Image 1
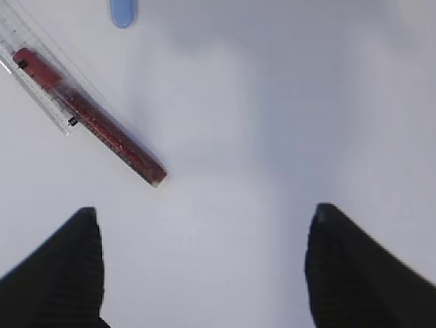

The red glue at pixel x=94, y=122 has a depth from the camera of 13 inches.
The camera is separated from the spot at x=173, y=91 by 13 inches.
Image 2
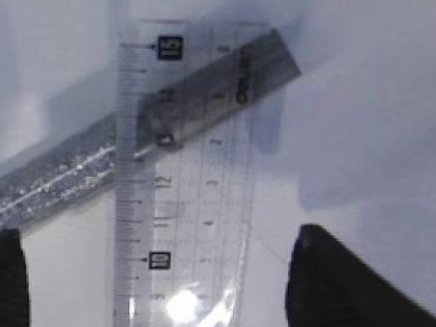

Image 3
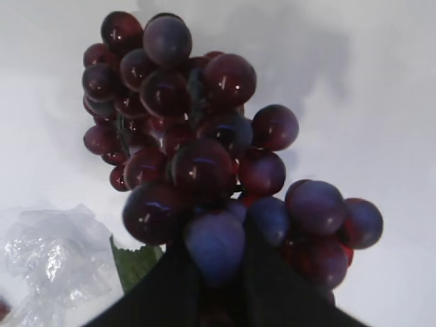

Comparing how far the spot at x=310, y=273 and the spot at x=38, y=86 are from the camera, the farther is the spot at x=38, y=86.
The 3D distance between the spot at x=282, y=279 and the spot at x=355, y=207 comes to 2 inches.
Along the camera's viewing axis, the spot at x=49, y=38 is 9 inches out.
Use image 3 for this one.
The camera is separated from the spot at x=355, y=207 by 4 inches.
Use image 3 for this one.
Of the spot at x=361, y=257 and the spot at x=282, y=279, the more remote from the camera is the spot at x=361, y=257.
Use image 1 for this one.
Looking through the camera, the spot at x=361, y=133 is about 13 inches away.
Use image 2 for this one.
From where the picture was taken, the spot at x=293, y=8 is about 5 inches away.
